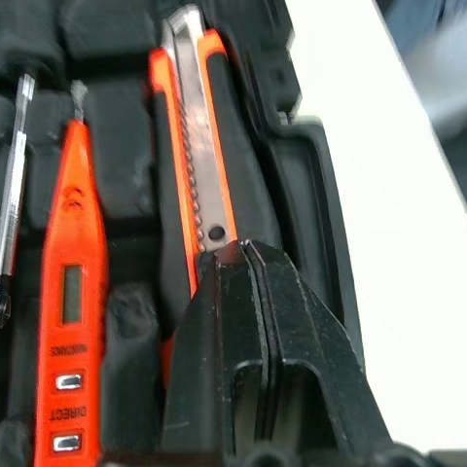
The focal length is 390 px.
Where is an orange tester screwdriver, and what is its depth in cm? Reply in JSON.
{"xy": [74, 279], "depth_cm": 10.7}
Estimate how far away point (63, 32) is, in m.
0.145
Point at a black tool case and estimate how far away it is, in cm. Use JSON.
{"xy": [109, 38], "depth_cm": 14.6}
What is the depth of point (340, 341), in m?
0.064
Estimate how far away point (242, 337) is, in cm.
6.1
